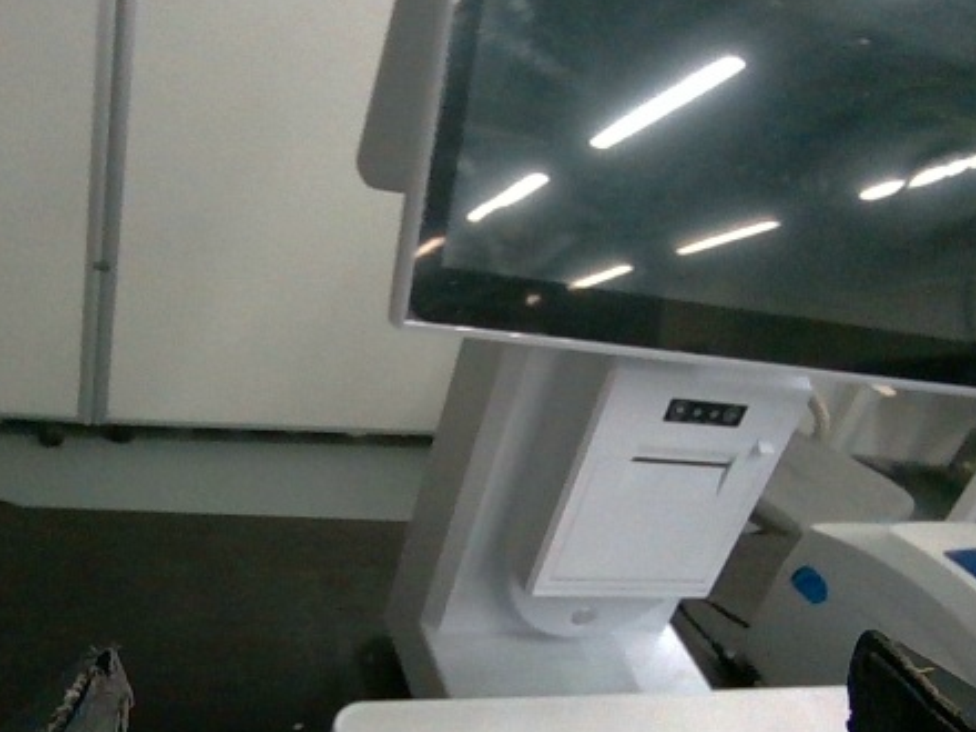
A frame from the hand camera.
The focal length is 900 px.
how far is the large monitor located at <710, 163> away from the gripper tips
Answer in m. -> 0.33 m
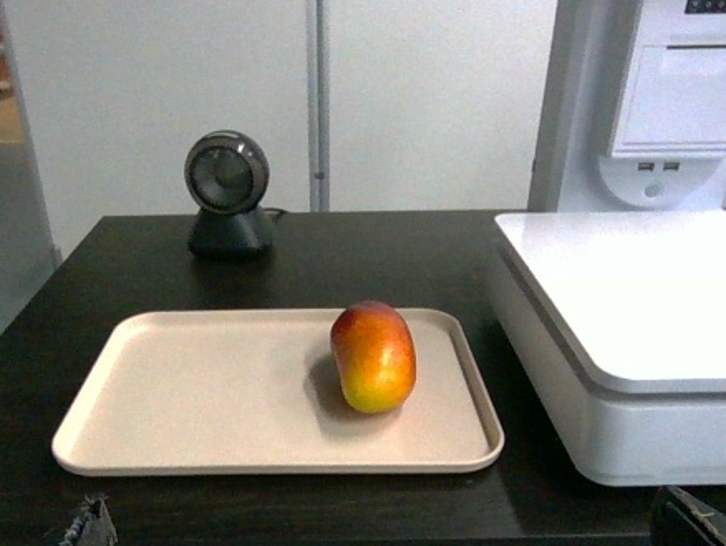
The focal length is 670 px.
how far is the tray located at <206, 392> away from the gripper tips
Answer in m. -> 0.42 m
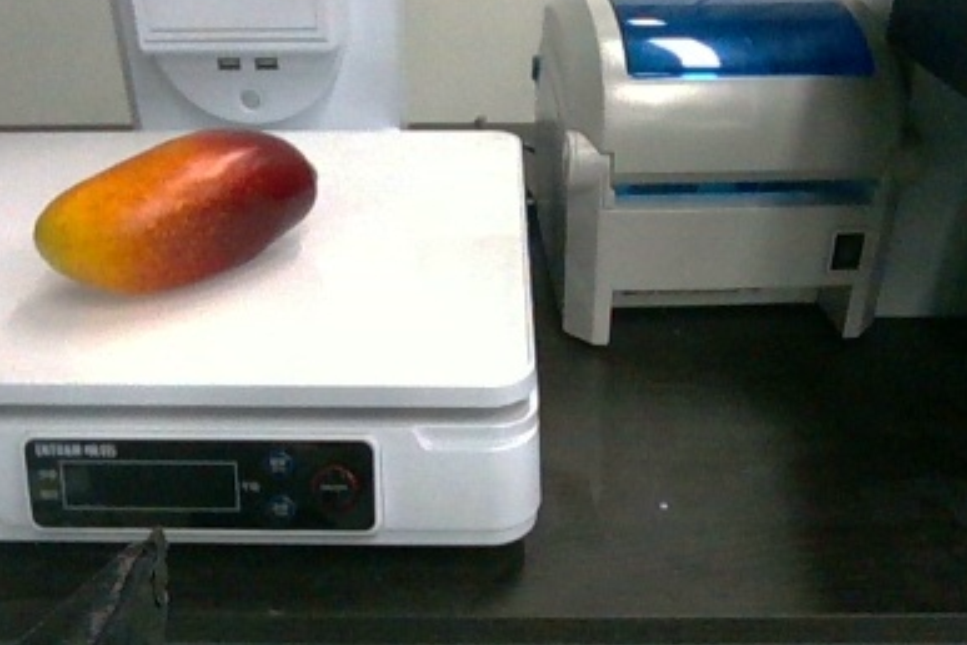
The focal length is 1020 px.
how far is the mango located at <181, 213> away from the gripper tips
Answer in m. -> 0.34 m
